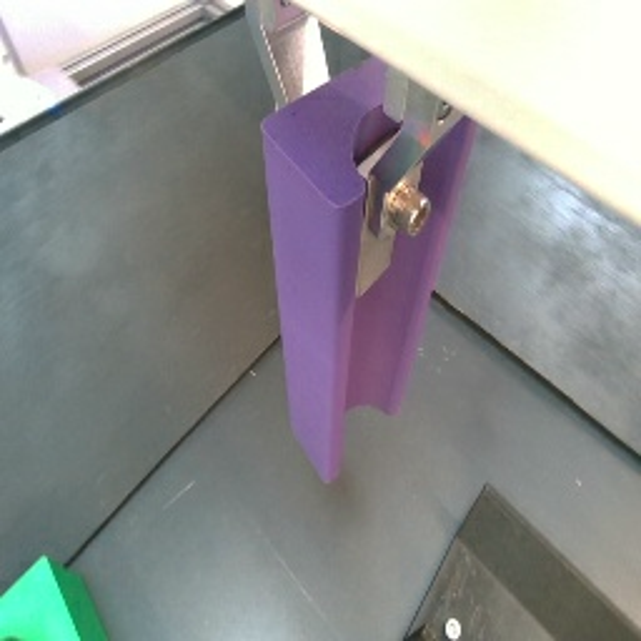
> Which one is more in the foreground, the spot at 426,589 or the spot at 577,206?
spot at 426,589
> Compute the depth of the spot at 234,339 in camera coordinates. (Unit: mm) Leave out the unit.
362
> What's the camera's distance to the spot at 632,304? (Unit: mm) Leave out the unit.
330
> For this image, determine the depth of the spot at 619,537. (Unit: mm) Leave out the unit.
308
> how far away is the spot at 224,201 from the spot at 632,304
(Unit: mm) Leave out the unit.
360
